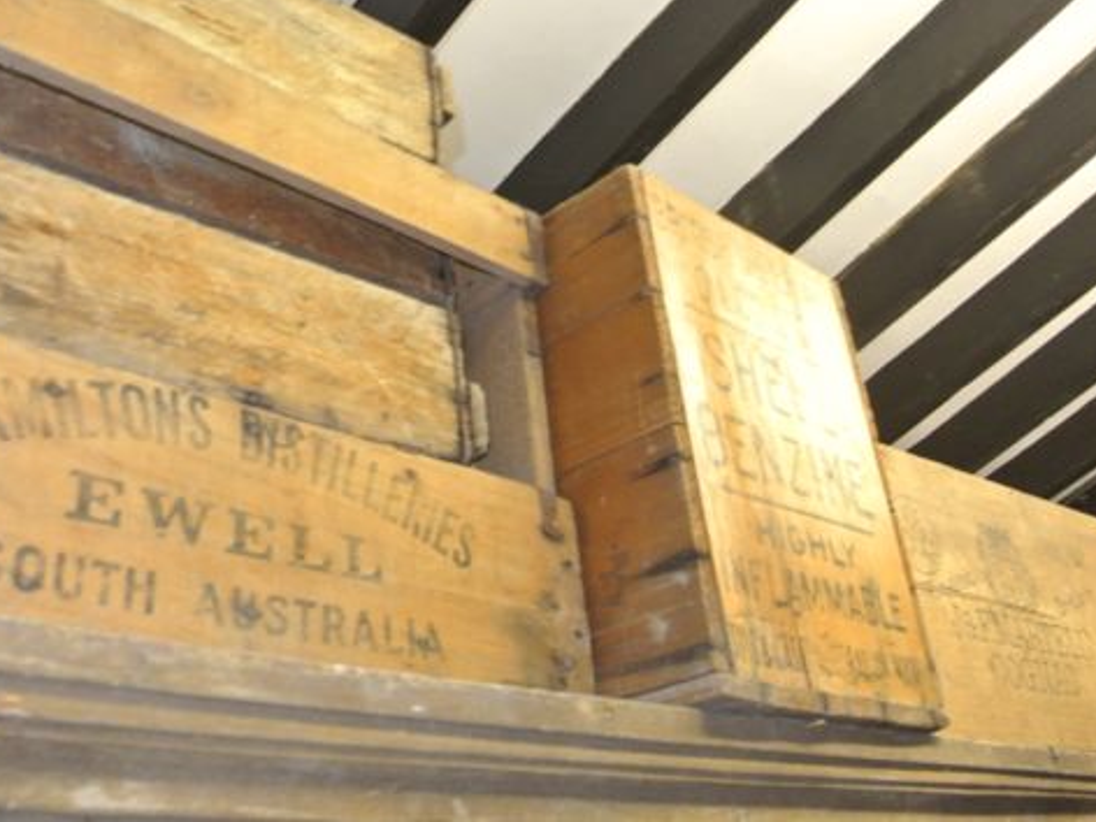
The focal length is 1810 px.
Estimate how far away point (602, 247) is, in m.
1.38
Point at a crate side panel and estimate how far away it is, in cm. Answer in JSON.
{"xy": [149, 512], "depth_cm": 105.0}
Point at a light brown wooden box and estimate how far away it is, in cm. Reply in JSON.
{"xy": [147, 254], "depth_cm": 116.3}
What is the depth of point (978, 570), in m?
1.66
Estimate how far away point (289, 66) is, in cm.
133.0
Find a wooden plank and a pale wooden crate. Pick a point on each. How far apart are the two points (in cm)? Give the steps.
Wooden plank: pixel (175, 87), depth ≈ 119.0 cm
Pale wooden crate: pixel (720, 465), depth ≈ 128.7 cm
Gap across the image ≈ 45.3 cm
Depth gap = 128.7 − 119.0 = 9.7 cm
Distance = √(gap across the image² + depth gap²) = √(45.3² + 9.7²) = 46.3 cm
